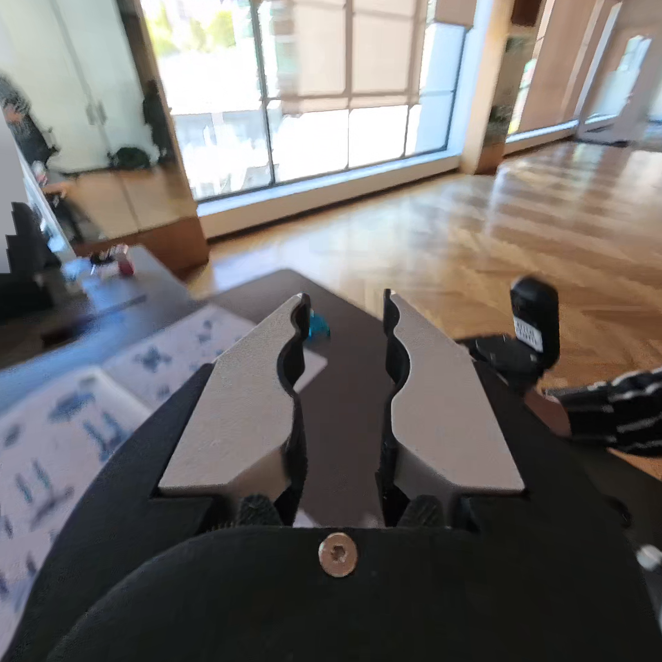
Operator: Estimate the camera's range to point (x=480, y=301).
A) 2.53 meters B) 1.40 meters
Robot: A)
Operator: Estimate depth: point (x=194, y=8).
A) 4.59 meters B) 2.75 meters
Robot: B)
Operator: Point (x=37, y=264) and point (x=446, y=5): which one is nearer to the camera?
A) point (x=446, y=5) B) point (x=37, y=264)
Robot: B)
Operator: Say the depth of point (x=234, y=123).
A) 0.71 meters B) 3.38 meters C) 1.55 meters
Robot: B)
